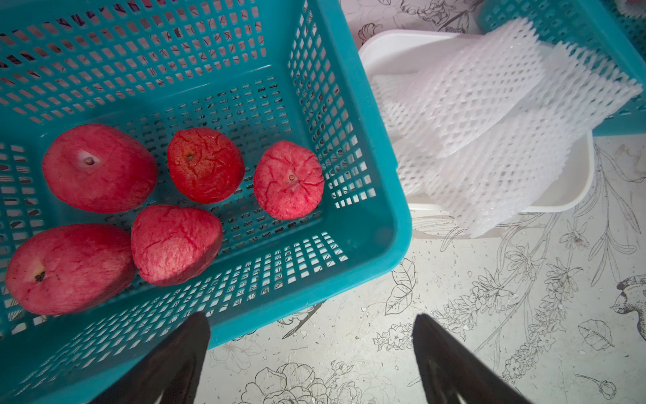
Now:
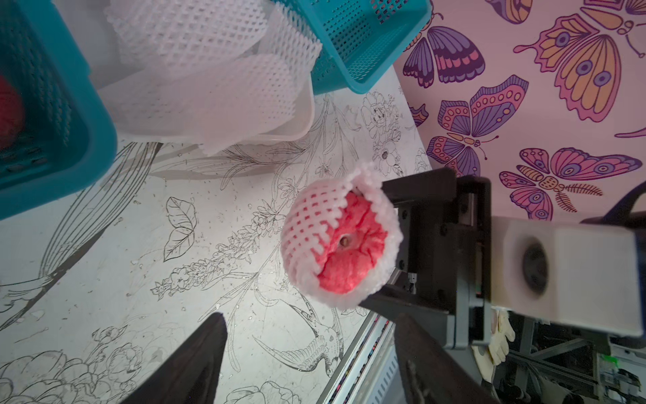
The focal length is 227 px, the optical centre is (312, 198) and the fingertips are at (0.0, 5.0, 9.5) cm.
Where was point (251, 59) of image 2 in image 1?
[521, 119]
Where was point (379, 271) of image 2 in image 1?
out of view
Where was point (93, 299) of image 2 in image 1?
[334, 333]
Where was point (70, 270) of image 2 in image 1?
[323, 304]
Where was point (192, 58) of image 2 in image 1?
[468, 134]
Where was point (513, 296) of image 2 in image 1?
out of view
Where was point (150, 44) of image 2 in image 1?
[432, 127]
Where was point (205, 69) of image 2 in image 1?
[473, 141]
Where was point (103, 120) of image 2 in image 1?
[406, 215]
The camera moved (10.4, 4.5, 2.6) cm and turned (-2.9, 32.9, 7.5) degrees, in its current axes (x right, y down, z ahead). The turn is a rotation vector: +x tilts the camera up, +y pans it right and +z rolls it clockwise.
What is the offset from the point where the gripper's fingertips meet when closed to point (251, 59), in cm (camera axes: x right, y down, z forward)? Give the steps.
Same point in image 1: (521, 119)
Lens distortion: small
With the camera's turn undone = (521, 119) rotated by (2.9, -32.9, -7.5) degrees = (344, 114)
Shift in x = 344 - 251 = 93 px
Pixels from centre = 344 - 312 = 32 px
Depth = (focal length · move right - pixels from centre · move ahead) / shift = (227 · 10.4 - 32 · 2.6) / 93 = (2360.8 - 83.2) / 93 = 2277.6 / 93 = 24.5 cm
Right of the camera ≈ -6.5 cm
Down from the camera ≈ -14.0 cm
From the fingertips = (right, down, depth) - fingertips = (-6.5, -14.0, 24.5) - (0.0, 5.0, 9.5) = (-6.5, -19.0, 15.0) cm
Between the fingers? no
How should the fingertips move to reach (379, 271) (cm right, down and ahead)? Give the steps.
Same point in image 1: out of view, so can't triangulate
Depth by eye ≈ 12.6 cm
Right of the camera ≈ 3.8 cm
Down from the camera ≈ 3.8 cm
From the fingertips = (right, down, depth) - fingertips = (3.8, 3.8, 12.6) - (0.0, 5.0, 9.5) = (3.8, -1.2, 3.1) cm
Between the fingers? no
